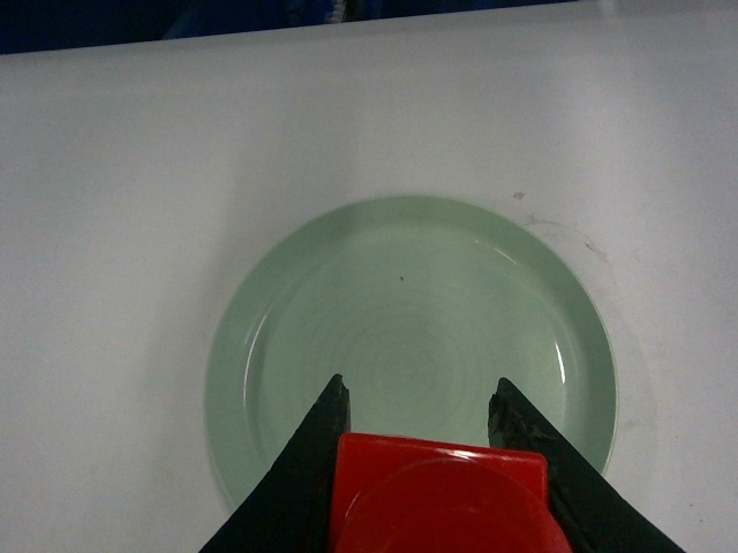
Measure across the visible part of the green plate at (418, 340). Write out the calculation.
Real size ~ 19.6 cm
Edge pixels: (210, 360), (601, 323)
Apparent size = sqrt((601 - 210)**2 + (360 - 323)**2) = 393 px
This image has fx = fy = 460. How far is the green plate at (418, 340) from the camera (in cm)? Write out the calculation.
Depth = focal length * real size / apparent size = 460 * 19.6 / 393 = 22.9 cm
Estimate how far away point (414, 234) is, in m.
0.258
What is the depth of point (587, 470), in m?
0.072
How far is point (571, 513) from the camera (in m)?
0.066
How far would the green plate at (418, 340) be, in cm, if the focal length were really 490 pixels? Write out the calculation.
Depth = focal length * real size / apparent size = 490 * 19.6 / 393 = 24.4 cm
